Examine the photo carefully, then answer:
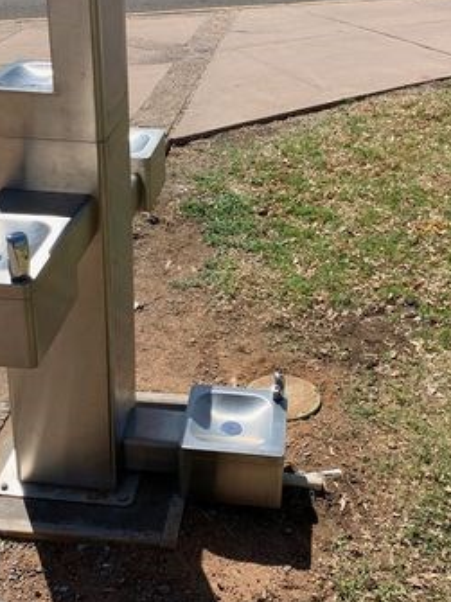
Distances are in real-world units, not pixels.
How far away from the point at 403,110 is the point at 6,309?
15.0 feet

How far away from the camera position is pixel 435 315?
3.56 m

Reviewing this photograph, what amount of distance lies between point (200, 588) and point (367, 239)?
221 centimetres

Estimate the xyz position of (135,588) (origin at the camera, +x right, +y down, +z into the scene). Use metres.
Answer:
(-0.23, 0.73, 2.30)

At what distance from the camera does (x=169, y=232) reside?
4.17 meters

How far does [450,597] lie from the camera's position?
2.30m

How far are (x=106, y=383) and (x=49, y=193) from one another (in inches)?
22.2

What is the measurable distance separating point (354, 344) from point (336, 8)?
6.79 metres

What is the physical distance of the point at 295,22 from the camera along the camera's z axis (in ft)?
27.6

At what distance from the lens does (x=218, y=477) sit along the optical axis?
2.53 metres

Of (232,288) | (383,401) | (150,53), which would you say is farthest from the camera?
(150,53)

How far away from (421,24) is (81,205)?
7270 millimetres

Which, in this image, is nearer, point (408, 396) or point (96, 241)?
point (96, 241)

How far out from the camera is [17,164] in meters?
2.15

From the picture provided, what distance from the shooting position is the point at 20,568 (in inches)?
92.5

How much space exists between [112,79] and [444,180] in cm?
299

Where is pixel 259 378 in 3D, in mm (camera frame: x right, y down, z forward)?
(123, 275, 3179)

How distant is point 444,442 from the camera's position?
9.31 ft

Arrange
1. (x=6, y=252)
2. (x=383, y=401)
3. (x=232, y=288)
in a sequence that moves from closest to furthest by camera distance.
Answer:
(x=6, y=252) < (x=383, y=401) < (x=232, y=288)

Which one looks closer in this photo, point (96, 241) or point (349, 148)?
point (96, 241)

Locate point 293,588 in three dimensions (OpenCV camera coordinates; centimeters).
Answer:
(18, 74, 233)

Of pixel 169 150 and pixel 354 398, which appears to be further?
pixel 169 150

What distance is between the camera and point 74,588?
7.53 ft
